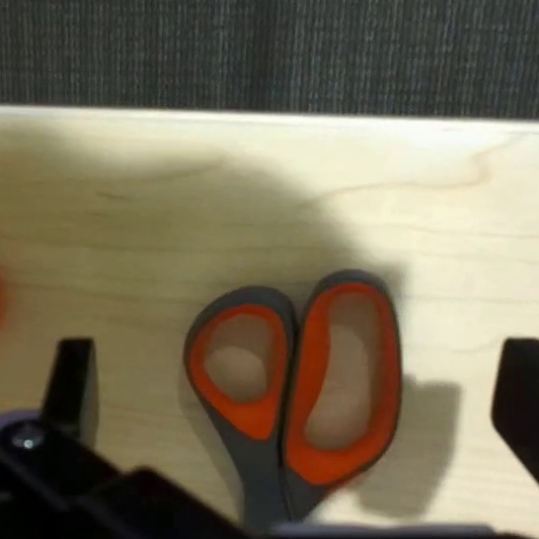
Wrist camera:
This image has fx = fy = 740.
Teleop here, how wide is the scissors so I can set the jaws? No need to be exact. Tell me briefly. Around 7 cm, I'd say.
